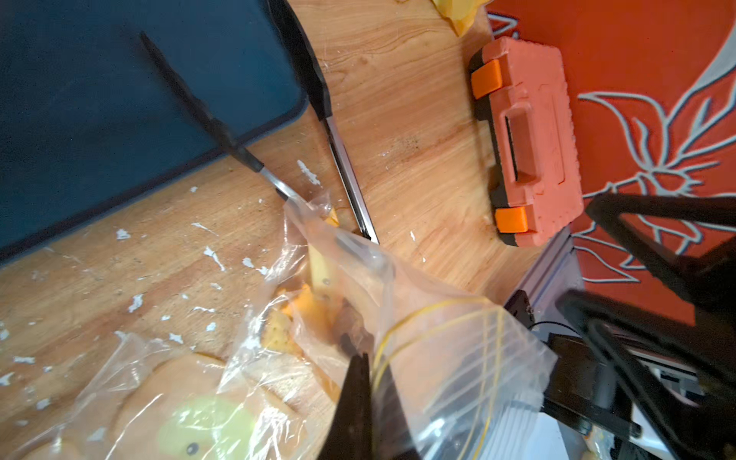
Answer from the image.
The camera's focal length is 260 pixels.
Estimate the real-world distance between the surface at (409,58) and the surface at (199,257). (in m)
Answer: Estimated: 0.300 meters.
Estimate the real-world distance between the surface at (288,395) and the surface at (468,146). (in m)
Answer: Estimated: 0.356 meters.
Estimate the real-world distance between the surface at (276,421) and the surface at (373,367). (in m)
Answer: Estimated: 0.198 meters.
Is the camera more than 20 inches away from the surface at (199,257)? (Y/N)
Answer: N
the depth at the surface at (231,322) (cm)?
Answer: It's about 20.5 centimeters away.
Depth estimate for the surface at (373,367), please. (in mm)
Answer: 84 millimeters, roughly.
